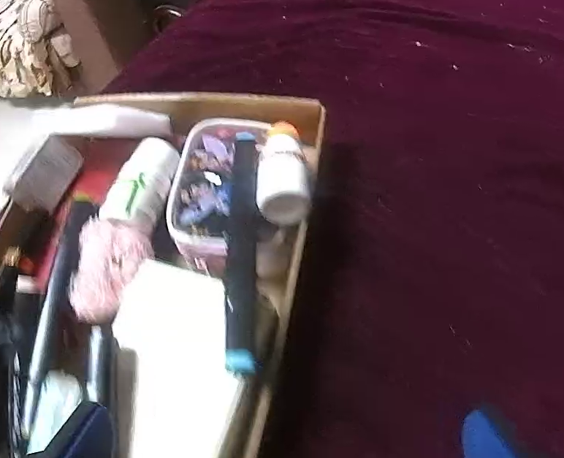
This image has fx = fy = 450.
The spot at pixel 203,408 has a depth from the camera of 180 mm.
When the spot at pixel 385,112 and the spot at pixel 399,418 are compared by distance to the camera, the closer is the spot at pixel 399,418.
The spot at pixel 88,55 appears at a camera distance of 1342 mm.
